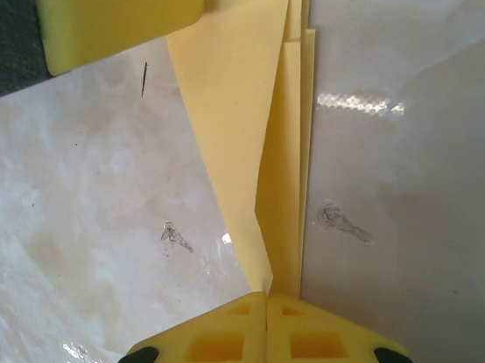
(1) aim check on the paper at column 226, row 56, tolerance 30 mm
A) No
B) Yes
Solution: A)
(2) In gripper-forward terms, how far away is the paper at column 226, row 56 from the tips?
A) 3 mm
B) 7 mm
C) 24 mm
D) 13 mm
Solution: C)
